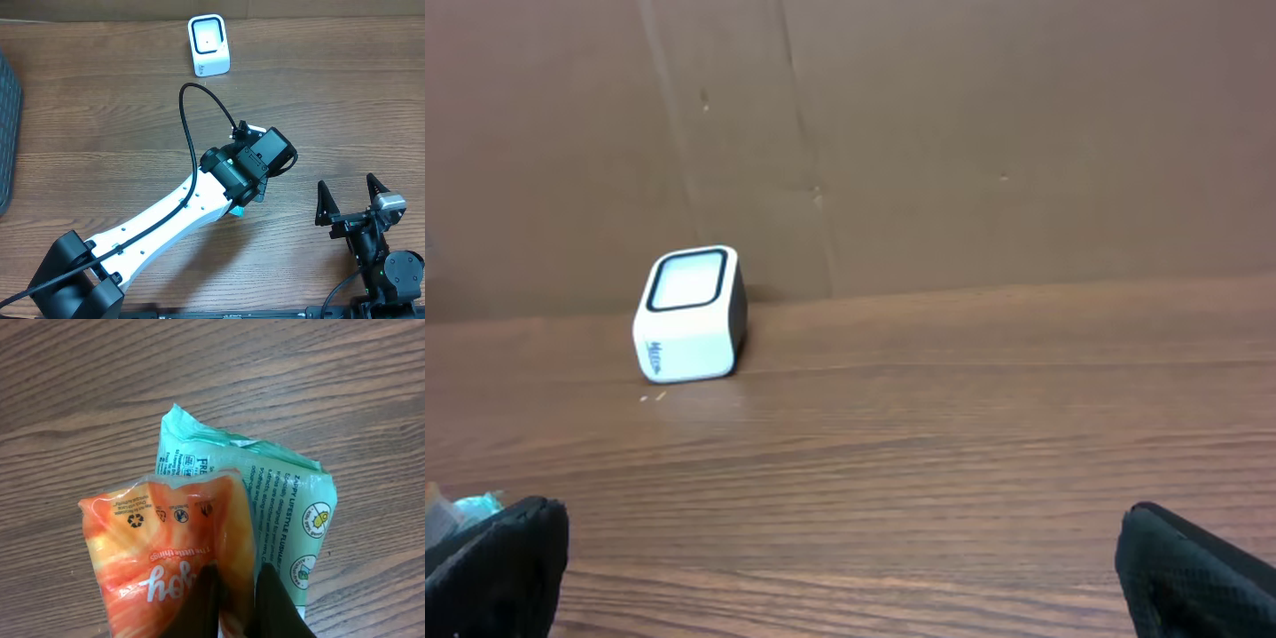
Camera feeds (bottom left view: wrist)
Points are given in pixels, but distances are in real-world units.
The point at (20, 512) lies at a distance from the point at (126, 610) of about 19 cm.
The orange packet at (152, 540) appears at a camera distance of 9 cm.
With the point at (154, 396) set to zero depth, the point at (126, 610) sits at -13 cm.
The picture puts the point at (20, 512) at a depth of 23 cm.
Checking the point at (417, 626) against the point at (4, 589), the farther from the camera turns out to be the point at (4, 589).
